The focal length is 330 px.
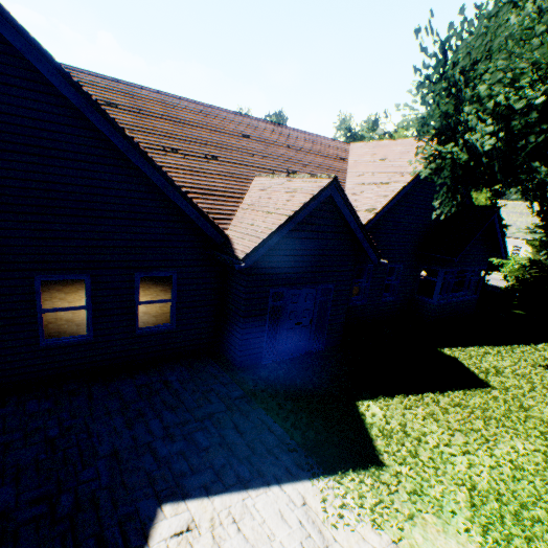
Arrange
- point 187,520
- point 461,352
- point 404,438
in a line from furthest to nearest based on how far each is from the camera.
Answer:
point 461,352 > point 404,438 > point 187,520

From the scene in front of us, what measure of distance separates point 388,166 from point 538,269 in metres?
9.69

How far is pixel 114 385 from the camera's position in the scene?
25.6 feet

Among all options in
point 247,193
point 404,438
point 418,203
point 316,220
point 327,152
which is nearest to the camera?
point 404,438

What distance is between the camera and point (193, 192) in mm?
9692

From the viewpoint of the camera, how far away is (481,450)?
6.86 meters

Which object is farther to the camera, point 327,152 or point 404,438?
point 327,152

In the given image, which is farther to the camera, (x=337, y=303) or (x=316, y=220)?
(x=337, y=303)

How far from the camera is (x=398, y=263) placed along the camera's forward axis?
14445 mm

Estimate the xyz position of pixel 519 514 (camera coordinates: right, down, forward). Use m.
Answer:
(4.15, 4.06, 5.40)

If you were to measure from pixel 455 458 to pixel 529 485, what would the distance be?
1.26 m

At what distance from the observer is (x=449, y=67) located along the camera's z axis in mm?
6108

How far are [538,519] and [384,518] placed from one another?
2.63 m

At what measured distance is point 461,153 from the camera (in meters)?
9.82

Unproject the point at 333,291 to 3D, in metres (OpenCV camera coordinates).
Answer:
(1.90, 0.57, 10.74)

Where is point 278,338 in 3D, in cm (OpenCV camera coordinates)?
(14, 194, 992)

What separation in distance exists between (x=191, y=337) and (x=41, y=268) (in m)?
4.01

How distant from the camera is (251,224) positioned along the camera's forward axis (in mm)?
8943

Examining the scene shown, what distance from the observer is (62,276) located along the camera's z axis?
7262 mm

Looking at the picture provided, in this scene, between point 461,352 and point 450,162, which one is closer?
point 450,162

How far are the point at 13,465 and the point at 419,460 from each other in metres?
7.26

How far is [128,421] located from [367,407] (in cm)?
544

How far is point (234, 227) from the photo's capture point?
9.29 meters
